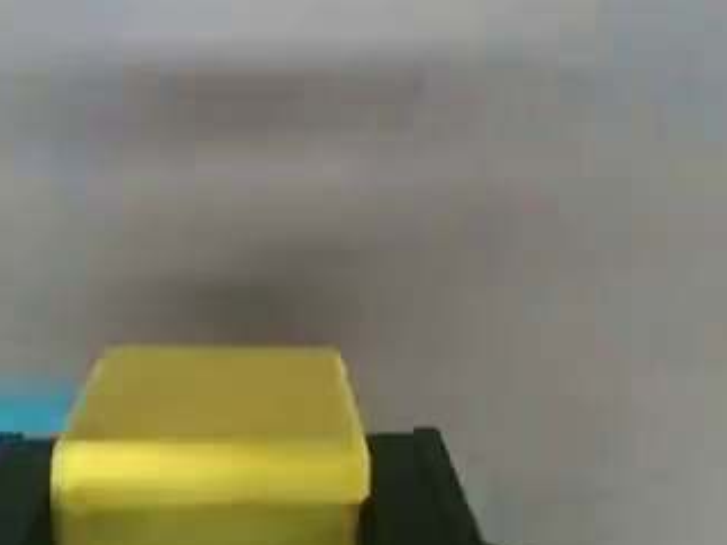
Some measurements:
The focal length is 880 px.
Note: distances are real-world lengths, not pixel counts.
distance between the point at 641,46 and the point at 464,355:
133 millimeters.
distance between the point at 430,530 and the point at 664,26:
259 millimeters.
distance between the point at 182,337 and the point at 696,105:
211 millimeters.
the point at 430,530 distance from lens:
117 millimeters.
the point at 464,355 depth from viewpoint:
353 millimeters.
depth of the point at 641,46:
323 millimeters.
